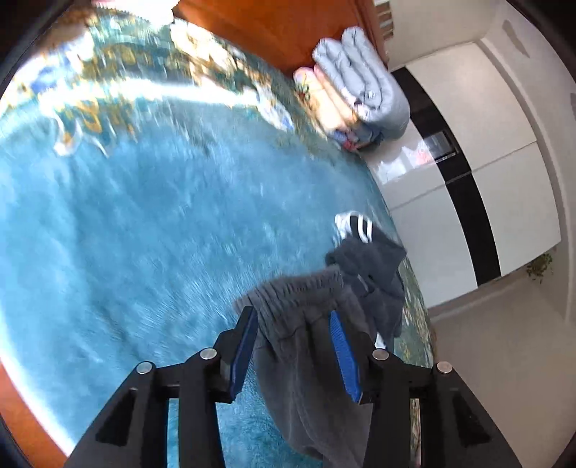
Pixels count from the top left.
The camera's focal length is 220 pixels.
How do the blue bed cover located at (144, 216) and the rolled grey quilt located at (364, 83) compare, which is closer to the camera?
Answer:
blue bed cover
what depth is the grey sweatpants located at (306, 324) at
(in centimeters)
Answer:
16.7
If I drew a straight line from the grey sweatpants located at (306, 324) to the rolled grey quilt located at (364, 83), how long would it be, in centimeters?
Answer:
90.8
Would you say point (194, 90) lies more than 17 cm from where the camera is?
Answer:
Yes
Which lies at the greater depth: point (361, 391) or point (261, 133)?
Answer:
point (261, 133)
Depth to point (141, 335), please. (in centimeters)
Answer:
10.9
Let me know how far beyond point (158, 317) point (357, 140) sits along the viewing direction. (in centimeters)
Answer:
91.3
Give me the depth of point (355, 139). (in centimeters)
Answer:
102.0
